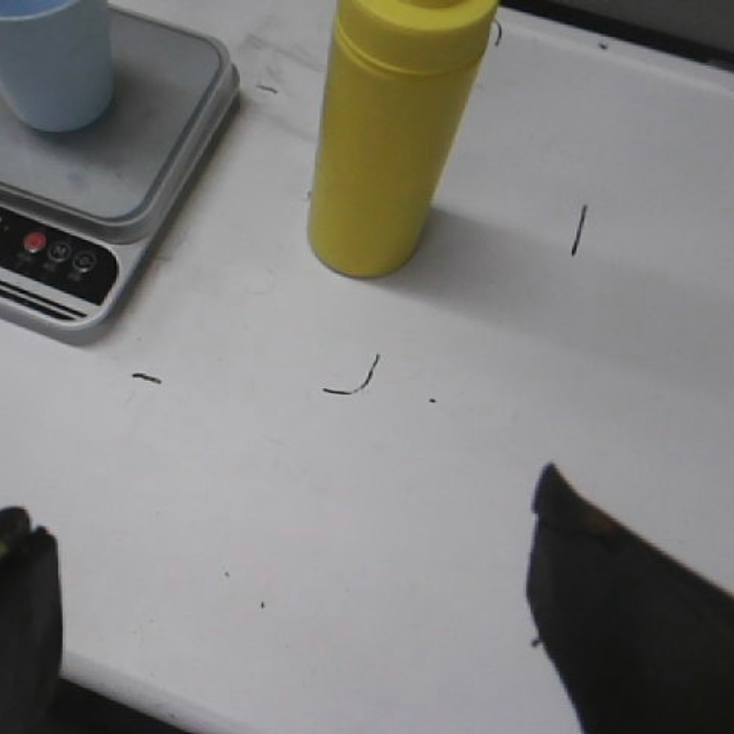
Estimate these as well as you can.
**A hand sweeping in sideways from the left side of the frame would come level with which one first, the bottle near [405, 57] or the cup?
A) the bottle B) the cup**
B) the cup

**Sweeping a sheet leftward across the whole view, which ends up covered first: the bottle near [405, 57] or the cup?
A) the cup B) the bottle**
B) the bottle

